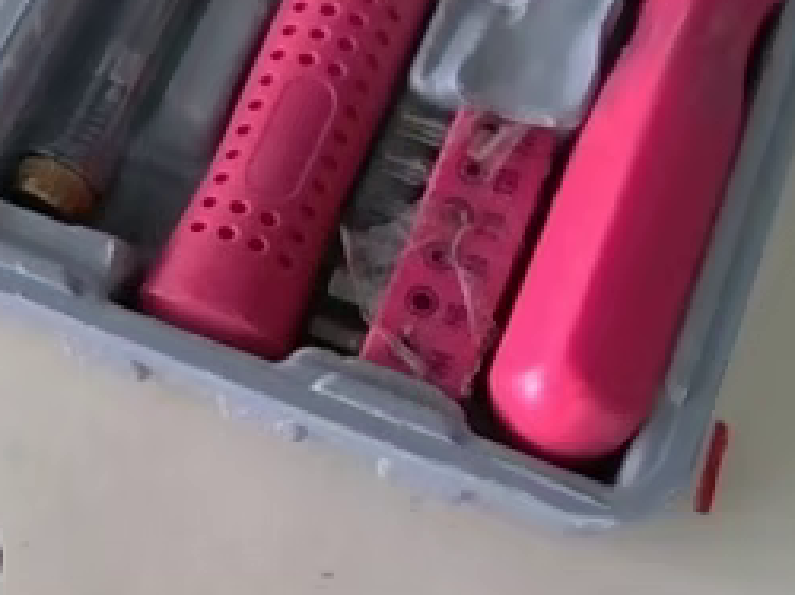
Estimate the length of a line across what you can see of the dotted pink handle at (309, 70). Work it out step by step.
Actual span: about 2.2 cm
Opposite edges: (262, 48), (386, 107)
Apparent span = sqrt((386 - 262)^2 + (107 - 48)^2) = 137 px
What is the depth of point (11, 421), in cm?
19.3
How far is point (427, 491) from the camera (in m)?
0.187
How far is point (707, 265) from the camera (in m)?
0.185
